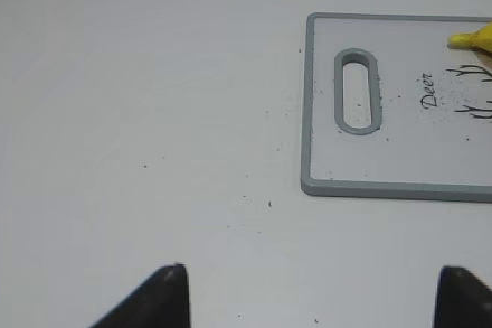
The left-right offset of the board at pixel (388, 161) with respect to the end effector is 6.6 centimetres to the right.
Looking down the gripper's axis, the fingertips are behind the board at pixel (388, 161) by 31.1 centimetres.
